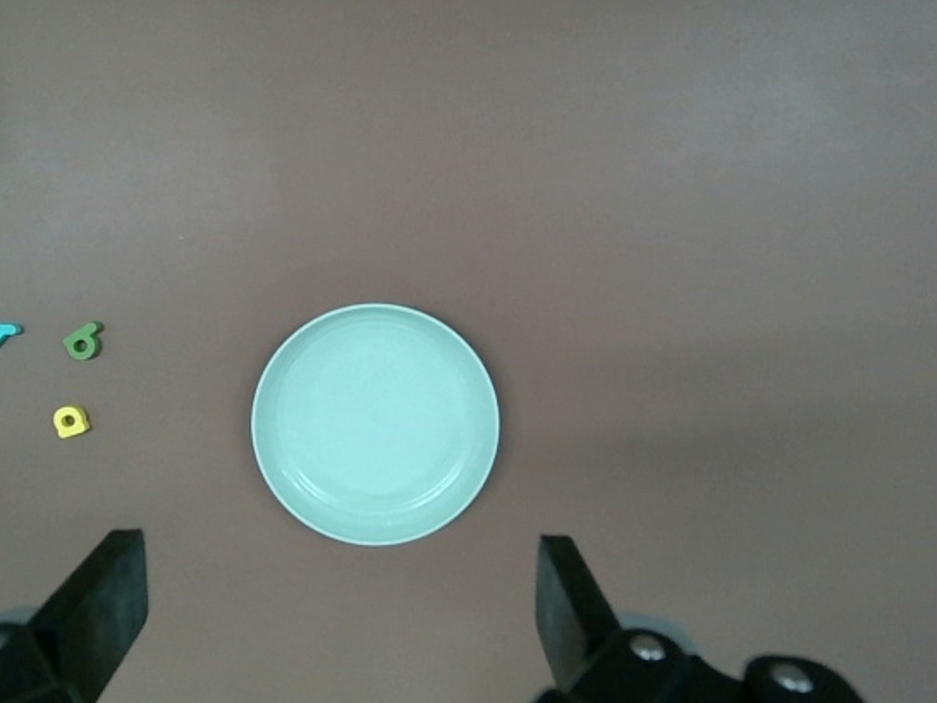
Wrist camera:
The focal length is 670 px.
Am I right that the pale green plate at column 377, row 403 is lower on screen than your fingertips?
No.

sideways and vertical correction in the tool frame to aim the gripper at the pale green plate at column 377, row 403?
You'd move 3 millimeters right and 64 millimeters down.

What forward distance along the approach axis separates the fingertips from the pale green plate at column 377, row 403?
Around 382 millimeters forward.

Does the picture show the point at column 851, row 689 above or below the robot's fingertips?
In the picture, the point at column 851, row 689 is below the robot's fingertips.

